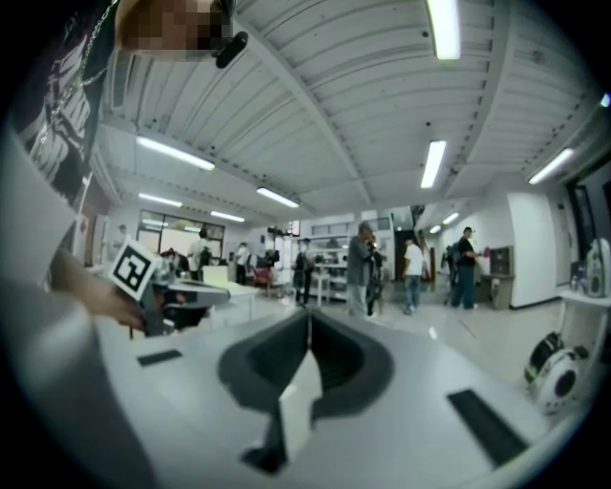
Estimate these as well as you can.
The z-distance from the camera to the spot at (364, 309) is 1.6 metres.
In the real scene, the spot at (223, 275) and the spot at (392, 184) are separated by 3.8 metres, point to point.
The vector from the spot at (364, 309) to the spot at (297, 168) has a length of 2.7 metres.
The spot at (223, 275) is at a depth of 1.7 metres.
Along the camera's viewing axis, the spot at (297, 168) is 2.6 metres out.
The depth of the spot at (337, 236) is 4.0 metres.
The depth at the spot at (392, 184) is 3.0 metres.
